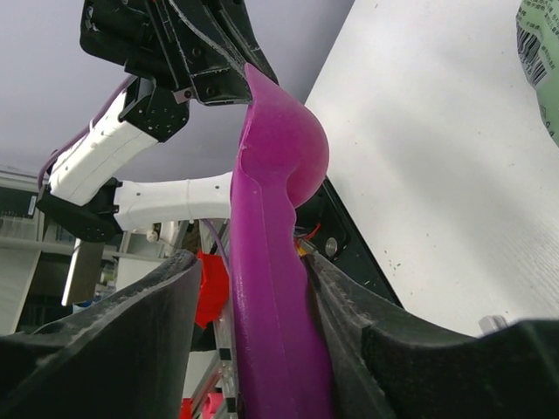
<question>The spot at pixel (x=502, y=185) from the spot at pixel (x=73, y=49), distance, in centimetres? Leave out the unit.</question>
<answer>69.7</answer>
<question>is the spot at pixel (x=287, y=44) closer than 50 cm to the camera</question>
<answer>no</answer>
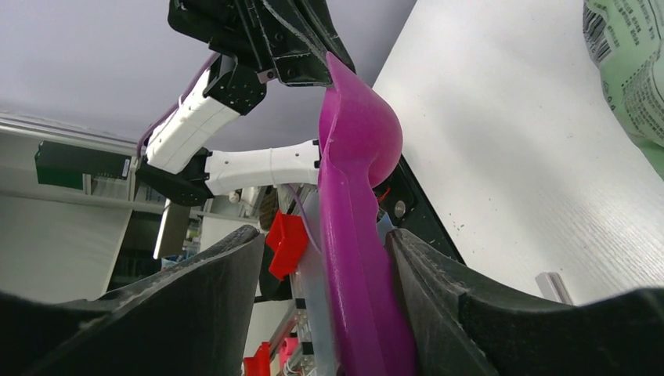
<question>The spot at pixel (x=535, y=210) from the spot at pixel (x=343, y=23), distance, in centimetres? Leave out the unit.</question>
<answer>55.2</answer>
<question>is the spot at pixel (x=608, y=23) closer than 17 cm to the camera</question>
<answer>no</answer>
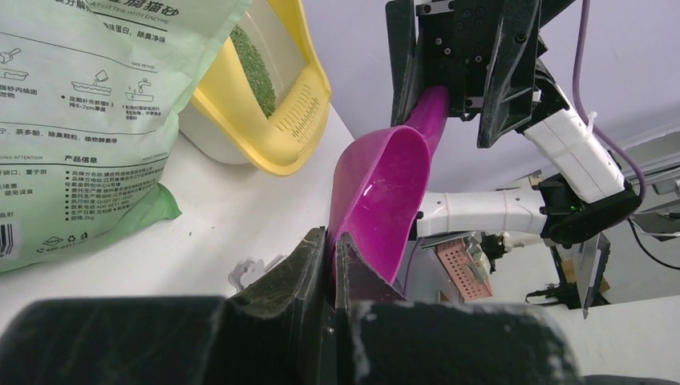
<question>The spot at pixel (x=372, y=338) from the spot at pixel (x=61, y=211), distance, in centimetres? Leave out the unit.</question>
<answer>28.7</answer>
<question>is the spot at pixel (x=20, y=143) closer than 10 cm to the camera</question>
<answer>no</answer>
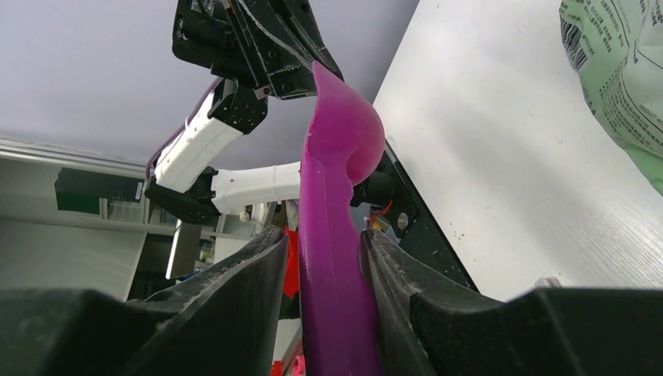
<question>The spot at pixel (x=409, y=88) from the spot at pixel (x=489, y=138), distance, in centimetres? Leave out the unit.</question>
<answer>24.8</answer>
<question>is the spot at pixel (x=323, y=356) closer than 20 cm to the camera</question>
<answer>yes</answer>
